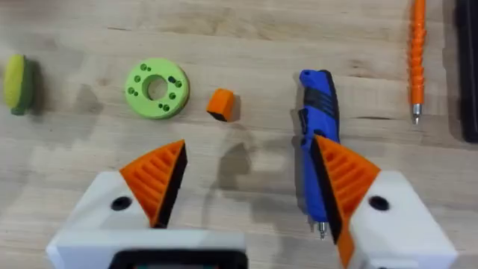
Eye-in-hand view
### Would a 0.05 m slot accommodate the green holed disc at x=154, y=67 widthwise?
No

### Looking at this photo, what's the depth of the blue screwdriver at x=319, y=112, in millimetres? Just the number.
363

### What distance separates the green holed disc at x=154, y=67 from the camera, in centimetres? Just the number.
39.4

